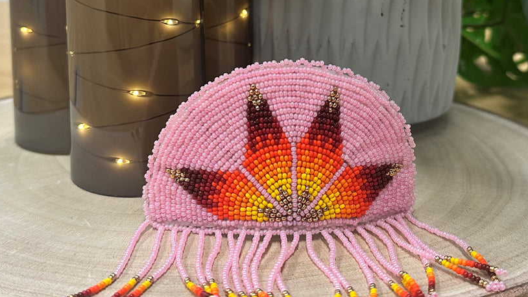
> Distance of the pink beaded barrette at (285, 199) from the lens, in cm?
33.7 centimetres from the camera.
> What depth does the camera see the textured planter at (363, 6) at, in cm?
Estimated at 42.9 centimetres.
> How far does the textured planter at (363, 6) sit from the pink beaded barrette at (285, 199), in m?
I get 0.125 metres.
